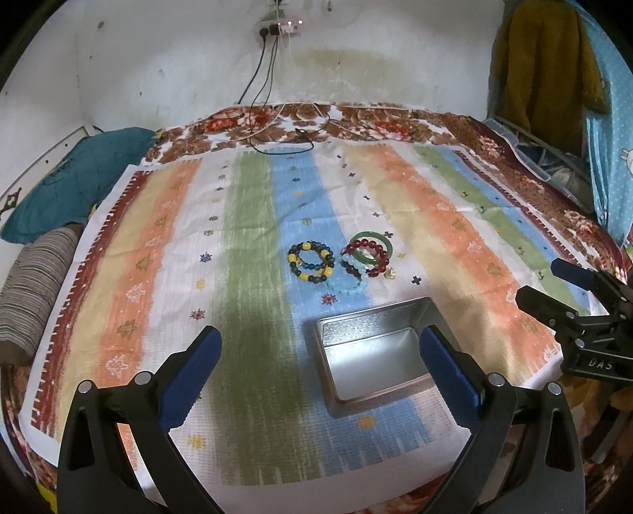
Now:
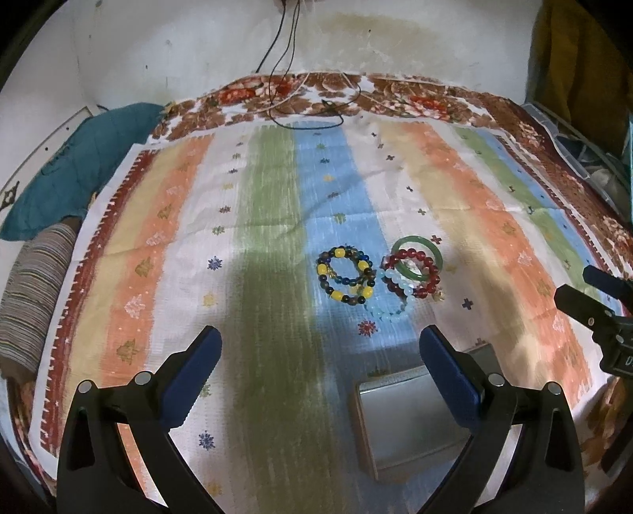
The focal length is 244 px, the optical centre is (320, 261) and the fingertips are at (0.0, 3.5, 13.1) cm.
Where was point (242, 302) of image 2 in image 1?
[228, 284]
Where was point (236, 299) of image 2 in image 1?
[223, 282]
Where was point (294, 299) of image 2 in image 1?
[270, 280]
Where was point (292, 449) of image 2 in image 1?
[268, 396]
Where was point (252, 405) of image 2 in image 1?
[234, 360]
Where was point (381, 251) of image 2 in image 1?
[340, 244]
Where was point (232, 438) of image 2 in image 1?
[216, 387]
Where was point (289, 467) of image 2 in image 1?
[266, 413]
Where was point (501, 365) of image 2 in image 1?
[451, 327]
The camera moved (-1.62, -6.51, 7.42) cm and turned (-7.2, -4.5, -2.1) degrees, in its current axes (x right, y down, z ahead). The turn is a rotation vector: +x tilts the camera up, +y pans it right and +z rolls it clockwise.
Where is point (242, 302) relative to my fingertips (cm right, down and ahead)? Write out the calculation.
Same point in image 1: (228, 284)
Lens distortion: small
Without the rotation = (228, 284) rotated by (7.2, 4.5, 2.1) degrees = (249, 250)
Parallax in y = 250 - 302 = -52 px
Pixels from centre = 250 - 261 = -11 px
Depth = (focal length * move down - pixels from centre * move ahead) / parallax = (244 * (-6.51) - (-11) * 7.42) / (-52) = (-1588.44 - (-81.62)) / (-52) = -1506.82 / (-52) = 29.0 cm
Right of the camera ~ -9.8 cm
Down from the camera ~ 5.2 cm
Offset = (right, down, depth) - fingertips = (-9.8, 5.2, 29.0) - (0.0, 3.5, 13.1) = (-9.8, 1.7, 15.9) cm
Between the fingers? no
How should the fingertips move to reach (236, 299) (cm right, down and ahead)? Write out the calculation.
Same point in image 1: (223, 282)
Lens distortion: small
Without the rotation = (223, 282) rotated by (7.2, 4.5, 2.1) degrees = (245, 248)
Parallax in y = 248 - 299 = -51 px
Pixels from centre = 248 - 261 = -13 px
Depth = (focal length * move down - pixels from centre * move ahead) / parallax = (244 * (-6.51) - (-13) * 7.42) / (-51) = (-1588.44 - (-96.46)) / (-51) = -1491.98 / (-51) = 29.3 cm
Right of the camera ~ -10.6 cm
Down from the camera ~ 4.9 cm
Offset = (right, down, depth) - fingertips = (-10.6, 4.9, 29.3) - (0.0, 3.5, 13.1) = (-10.6, 1.4, 16.2) cm
Between the fingers? no
